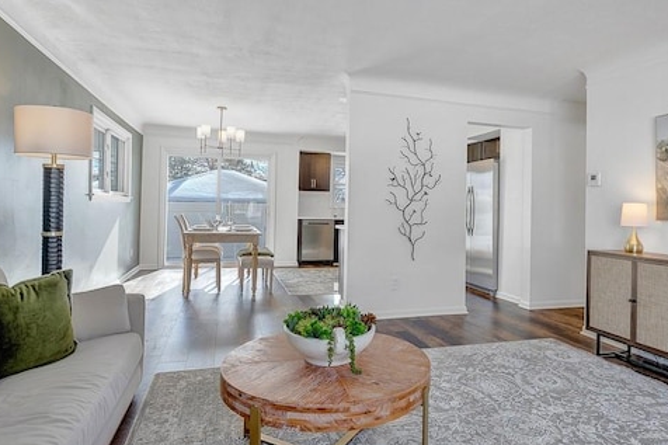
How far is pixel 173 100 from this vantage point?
5565mm

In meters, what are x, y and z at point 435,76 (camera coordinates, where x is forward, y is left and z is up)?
(4.14, -1.00, 1.42)

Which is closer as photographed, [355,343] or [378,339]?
[355,343]

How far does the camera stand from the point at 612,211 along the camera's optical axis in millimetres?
3631

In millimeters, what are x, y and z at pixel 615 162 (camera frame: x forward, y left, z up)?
(3614, -2449, 525)

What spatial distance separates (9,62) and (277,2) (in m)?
1.79

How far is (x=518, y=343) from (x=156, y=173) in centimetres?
618

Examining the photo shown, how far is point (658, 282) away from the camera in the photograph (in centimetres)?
283

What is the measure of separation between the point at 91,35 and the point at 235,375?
3.12 m

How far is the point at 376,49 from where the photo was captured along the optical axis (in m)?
3.53

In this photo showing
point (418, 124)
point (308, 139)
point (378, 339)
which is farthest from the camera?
point (308, 139)

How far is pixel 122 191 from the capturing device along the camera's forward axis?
6356mm

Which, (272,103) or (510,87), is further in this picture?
(272,103)

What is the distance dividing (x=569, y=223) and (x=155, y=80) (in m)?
4.87

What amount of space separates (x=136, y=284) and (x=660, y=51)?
20.6 feet

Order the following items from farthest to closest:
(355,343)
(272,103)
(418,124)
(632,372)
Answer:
(272,103), (418,124), (632,372), (355,343)

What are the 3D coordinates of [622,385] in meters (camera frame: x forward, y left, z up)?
(2.66, -1.82, -1.02)

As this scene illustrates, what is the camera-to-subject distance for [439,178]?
452 cm

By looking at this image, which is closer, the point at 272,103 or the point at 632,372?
the point at 632,372

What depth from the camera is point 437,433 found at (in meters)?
2.10

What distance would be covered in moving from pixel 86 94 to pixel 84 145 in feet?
7.50

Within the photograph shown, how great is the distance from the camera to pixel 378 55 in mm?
3650

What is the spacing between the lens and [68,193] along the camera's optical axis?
13.1 ft
